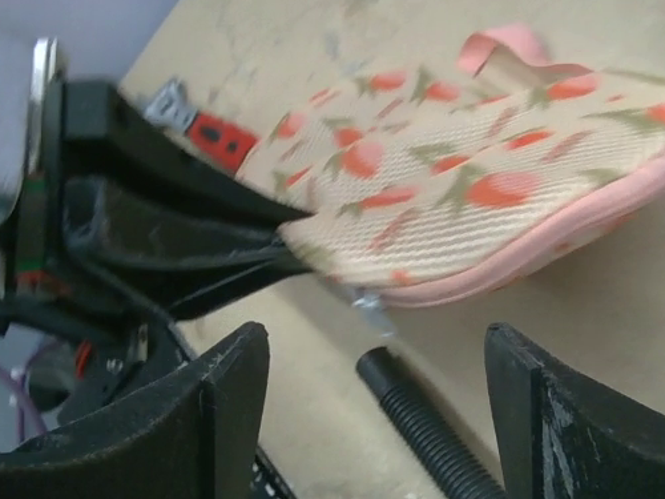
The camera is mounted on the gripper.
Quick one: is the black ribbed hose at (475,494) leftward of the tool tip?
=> no
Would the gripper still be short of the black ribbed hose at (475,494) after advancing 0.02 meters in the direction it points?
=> no
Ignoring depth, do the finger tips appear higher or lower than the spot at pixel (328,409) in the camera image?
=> higher
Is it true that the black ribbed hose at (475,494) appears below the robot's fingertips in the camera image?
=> yes
